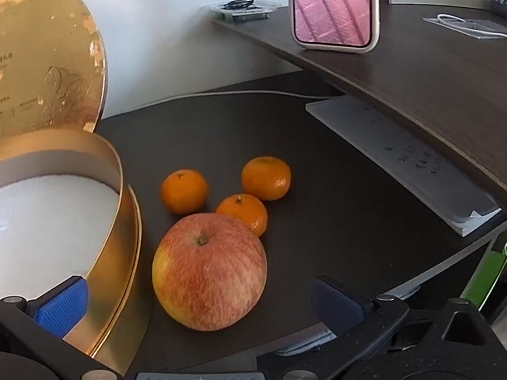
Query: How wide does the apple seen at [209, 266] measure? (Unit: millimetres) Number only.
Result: 77
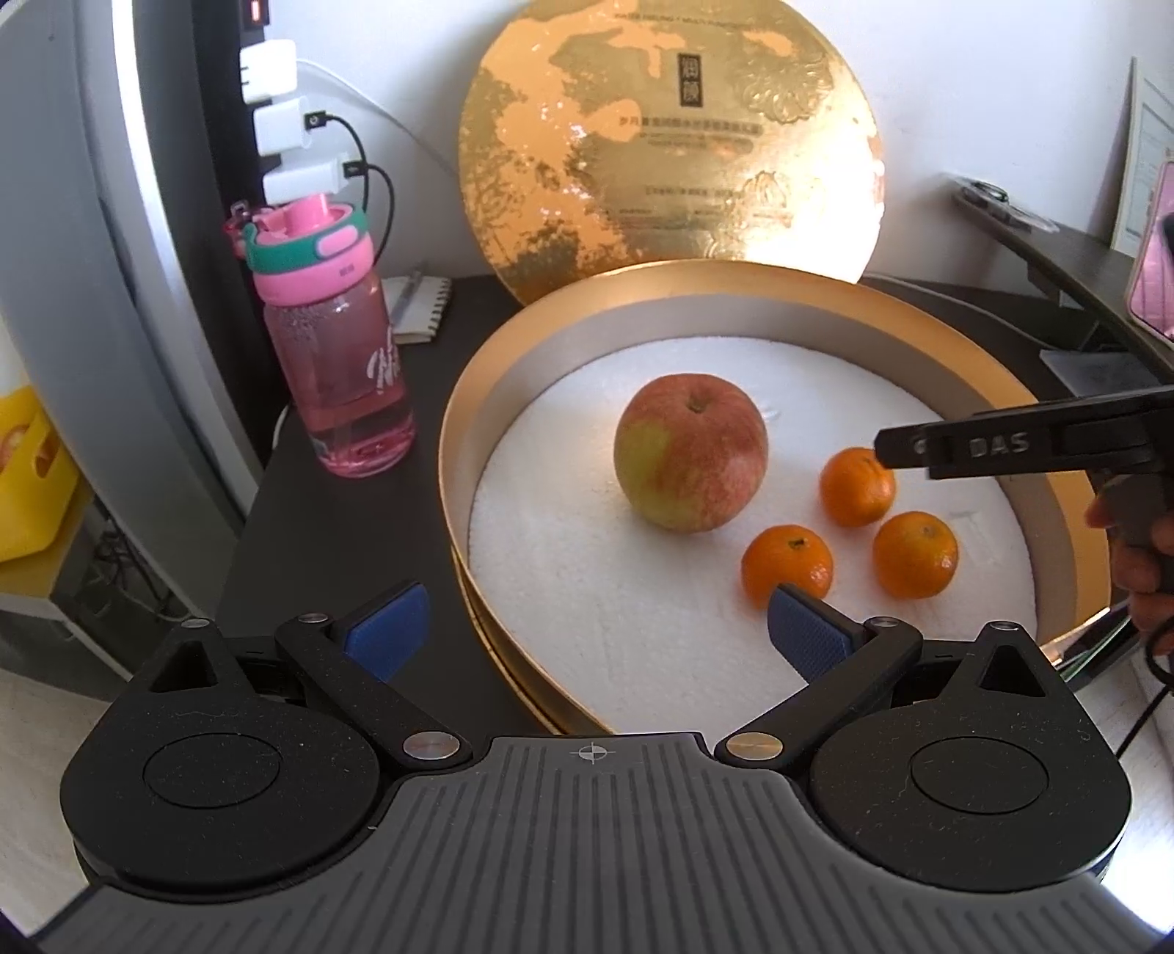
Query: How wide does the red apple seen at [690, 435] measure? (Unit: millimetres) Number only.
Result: 75
